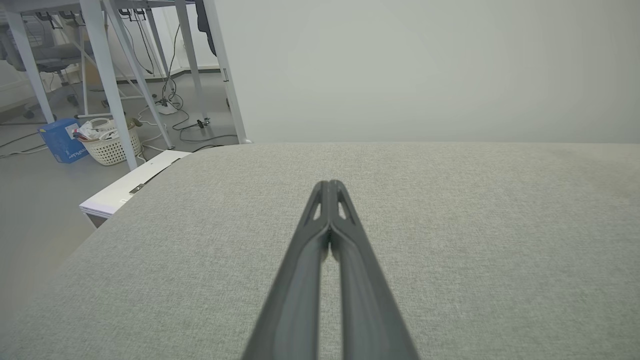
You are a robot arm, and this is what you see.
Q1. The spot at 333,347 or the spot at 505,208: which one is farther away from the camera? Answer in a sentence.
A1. That's the spot at 505,208.

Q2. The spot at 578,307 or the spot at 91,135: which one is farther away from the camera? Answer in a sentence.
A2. That's the spot at 91,135.

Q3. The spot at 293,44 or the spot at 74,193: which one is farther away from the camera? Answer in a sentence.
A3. That's the spot at 74,193.

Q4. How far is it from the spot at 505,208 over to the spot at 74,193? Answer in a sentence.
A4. It's about 61.9 inches.

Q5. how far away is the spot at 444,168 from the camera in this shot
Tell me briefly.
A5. Looks like 14.2 inches.

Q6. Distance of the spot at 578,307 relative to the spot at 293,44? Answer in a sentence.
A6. I get 25.6 inches.

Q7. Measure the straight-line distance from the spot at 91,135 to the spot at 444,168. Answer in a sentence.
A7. My estimate is 61.3 inches.

